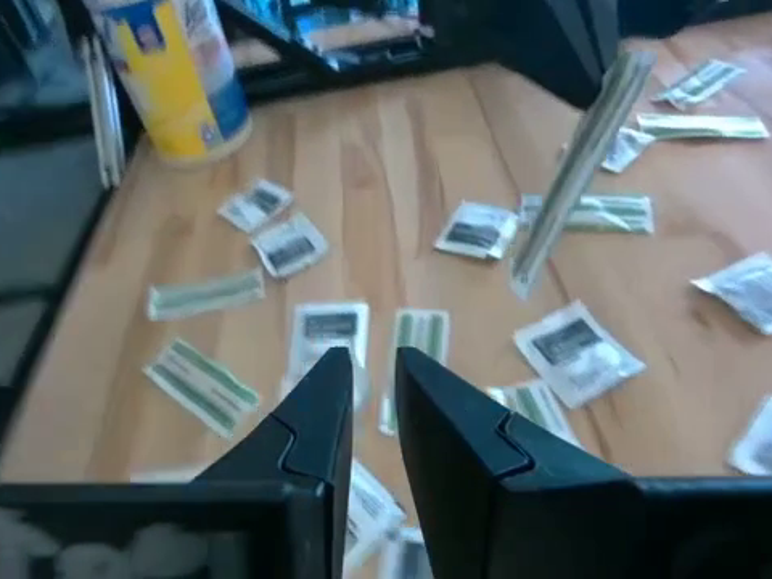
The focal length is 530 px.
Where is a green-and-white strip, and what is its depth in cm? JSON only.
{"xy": [184, 299], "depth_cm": 40.4}
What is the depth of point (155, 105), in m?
0.486
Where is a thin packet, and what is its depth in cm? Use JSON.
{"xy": [476, 234], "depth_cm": 39.3}
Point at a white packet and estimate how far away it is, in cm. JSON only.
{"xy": [763, 290], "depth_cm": 31.4}
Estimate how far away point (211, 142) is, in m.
0.517
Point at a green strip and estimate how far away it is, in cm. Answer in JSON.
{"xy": [219, 375], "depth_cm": 34.9}
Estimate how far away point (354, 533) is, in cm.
26.4
